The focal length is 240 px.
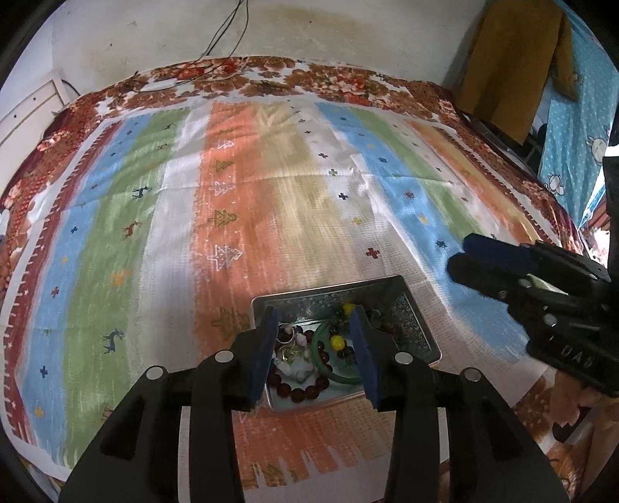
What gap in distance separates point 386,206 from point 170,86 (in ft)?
2.84

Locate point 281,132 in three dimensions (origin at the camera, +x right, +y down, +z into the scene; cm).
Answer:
(-7.3, -27.6, 48.0)

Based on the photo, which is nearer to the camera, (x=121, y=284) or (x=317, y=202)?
(x=121, y=284)

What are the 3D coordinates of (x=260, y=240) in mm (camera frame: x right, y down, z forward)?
(-67, -19, 295)

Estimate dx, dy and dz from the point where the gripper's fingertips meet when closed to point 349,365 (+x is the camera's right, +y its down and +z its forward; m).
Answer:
(0.034, 0.070, 0.078)

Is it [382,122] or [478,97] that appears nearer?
[382,122]

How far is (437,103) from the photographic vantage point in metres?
0.88

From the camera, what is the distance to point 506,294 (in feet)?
0.29

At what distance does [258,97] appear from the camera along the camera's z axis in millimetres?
603

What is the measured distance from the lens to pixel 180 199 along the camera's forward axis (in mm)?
312

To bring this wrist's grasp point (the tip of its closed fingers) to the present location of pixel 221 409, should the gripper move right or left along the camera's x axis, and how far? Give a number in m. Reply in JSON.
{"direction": "left", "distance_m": 0.025}

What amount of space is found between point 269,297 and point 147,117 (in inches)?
26.47

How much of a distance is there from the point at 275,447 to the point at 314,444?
1.30 inches

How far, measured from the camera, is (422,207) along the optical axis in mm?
409

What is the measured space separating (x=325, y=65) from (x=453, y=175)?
75.5 cm

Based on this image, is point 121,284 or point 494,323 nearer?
point 121,284

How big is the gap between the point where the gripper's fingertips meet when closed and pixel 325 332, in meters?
0.10

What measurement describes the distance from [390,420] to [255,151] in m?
0.47

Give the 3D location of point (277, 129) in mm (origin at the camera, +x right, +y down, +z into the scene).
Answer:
(-83, -290, 490)

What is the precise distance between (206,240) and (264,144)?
10.36 inches

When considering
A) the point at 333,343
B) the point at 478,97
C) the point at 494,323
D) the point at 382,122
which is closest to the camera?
the point at 333,343

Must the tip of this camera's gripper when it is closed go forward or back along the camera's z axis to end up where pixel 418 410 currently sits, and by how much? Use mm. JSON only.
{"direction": "back", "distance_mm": 79}

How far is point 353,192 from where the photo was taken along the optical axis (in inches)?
15.29

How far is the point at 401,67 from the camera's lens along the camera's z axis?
2.915ft

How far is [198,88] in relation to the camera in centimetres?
60.1

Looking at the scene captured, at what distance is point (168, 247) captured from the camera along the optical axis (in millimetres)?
257

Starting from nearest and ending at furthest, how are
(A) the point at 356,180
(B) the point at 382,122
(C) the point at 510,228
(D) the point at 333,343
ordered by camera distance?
(D) the point at 333,343
(A) the point at 356,180
(C) the point at 510,228
(B) the point at 382,122
